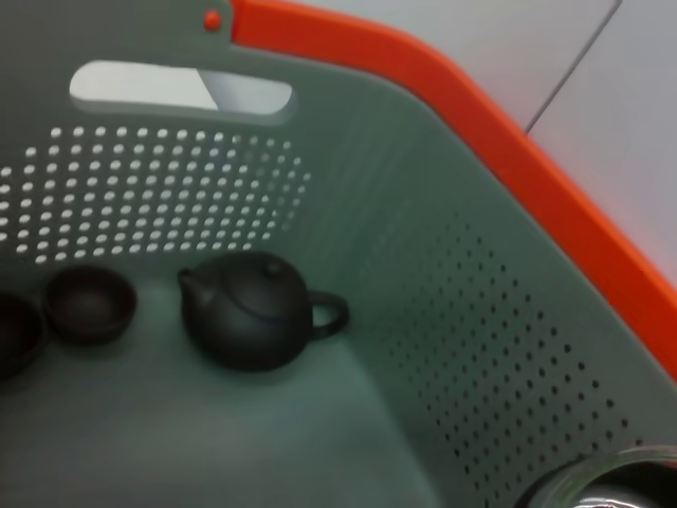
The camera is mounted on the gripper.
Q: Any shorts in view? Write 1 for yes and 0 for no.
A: 0
